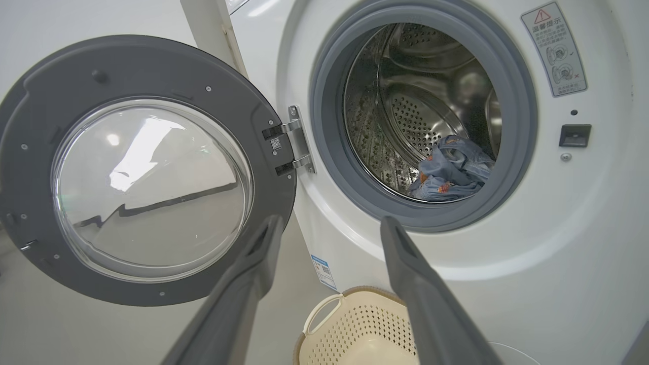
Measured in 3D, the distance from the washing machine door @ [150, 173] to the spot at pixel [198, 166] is 2.8 in.
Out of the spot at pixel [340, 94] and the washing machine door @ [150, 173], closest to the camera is the washing machine door @ [150, 173].
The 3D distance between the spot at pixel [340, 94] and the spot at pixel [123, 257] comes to 18.4 in.
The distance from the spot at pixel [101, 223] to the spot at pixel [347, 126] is 17.8 in.
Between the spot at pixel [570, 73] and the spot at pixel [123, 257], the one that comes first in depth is the spot at pixel [570, 73].
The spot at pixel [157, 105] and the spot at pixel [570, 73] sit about 19.4 in from each other.
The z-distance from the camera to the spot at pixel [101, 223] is 14.9 in.
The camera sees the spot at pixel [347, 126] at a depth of 19.8 in.
